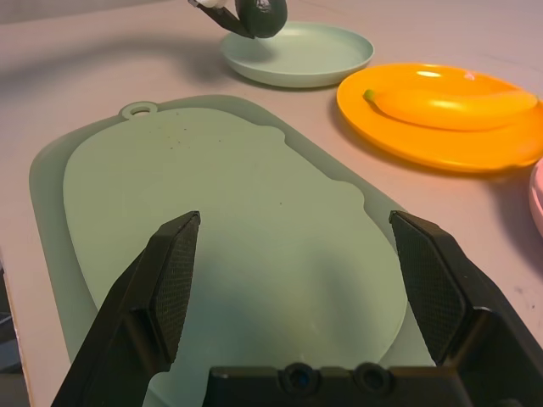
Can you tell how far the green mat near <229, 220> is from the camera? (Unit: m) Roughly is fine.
It's about 0.23 m away.

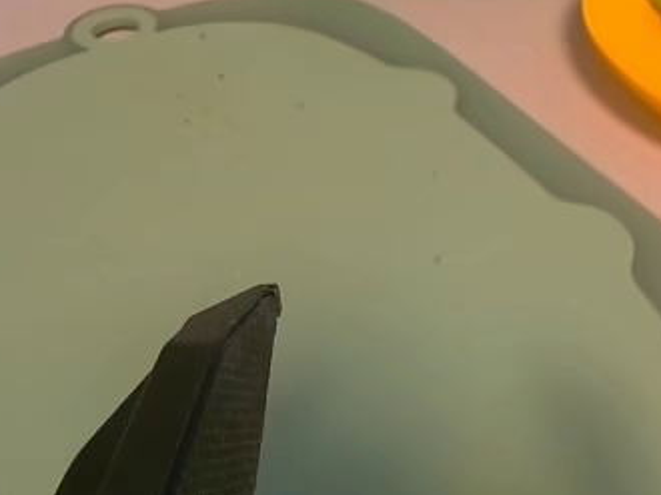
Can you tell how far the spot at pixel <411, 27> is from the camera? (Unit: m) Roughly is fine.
It's about 0.35 m away.

